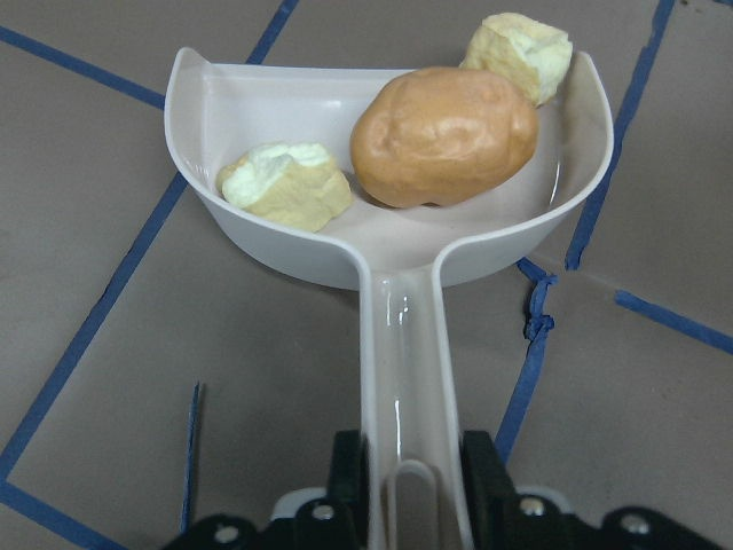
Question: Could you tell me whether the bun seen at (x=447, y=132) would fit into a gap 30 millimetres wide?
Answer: no

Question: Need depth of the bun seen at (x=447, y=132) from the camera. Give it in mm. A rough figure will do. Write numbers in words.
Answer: two hundred twenty-four millimetres

